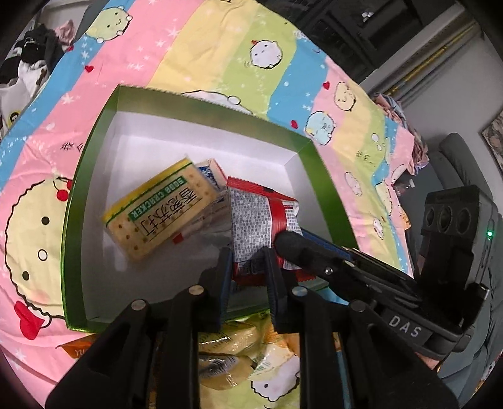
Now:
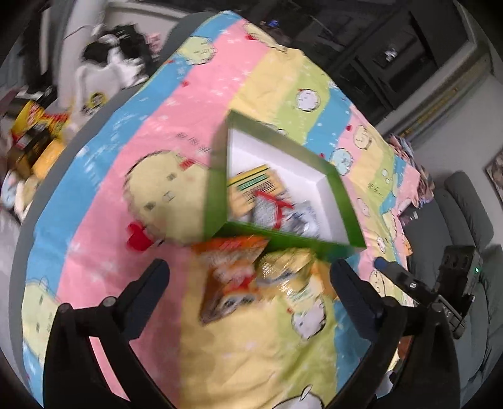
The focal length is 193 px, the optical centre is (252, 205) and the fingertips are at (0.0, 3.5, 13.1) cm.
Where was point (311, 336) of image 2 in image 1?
[282, 396]
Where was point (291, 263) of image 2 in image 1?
[224, 346]
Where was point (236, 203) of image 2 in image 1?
[126, 246]
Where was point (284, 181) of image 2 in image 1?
[224, 177]
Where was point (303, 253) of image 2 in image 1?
[243, 327]
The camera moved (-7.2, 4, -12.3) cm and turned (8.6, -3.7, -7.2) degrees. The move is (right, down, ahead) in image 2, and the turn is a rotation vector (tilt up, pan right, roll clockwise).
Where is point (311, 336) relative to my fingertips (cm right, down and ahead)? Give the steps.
Same point in image 1: (282, 396)
Lens distortion: too large to triangulate
Depth ≈ 21.9 cm
Right of the camera ≈ 8.5 cm
Down from the camera ≈ 18.6 cm
From the fingertips = (right, down, depth) - fingertips = (8.5, 18.6, 21.9) - (0.0, 3.5, 13.1) = (8.5, 15.1, 8.8) cm
Would the fingertips close on that exact spot? no
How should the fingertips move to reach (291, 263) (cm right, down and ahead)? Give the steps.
Same point in image 1: (224, 346)
Lens distortion: too large to triangulate
Depth ≈ 21.2 cm
Right of the camera ≈ 4.5 cm
Down from the camera ≈ 6.6 cm
From the fingertips = (right, down, depth) - fingertips = (4.5, 6.6, 21.2) - (0.0, 3.5, 13.1) = (4.5, 3.1, 8.1) cm
Would the fingertips close on that exact spot? no
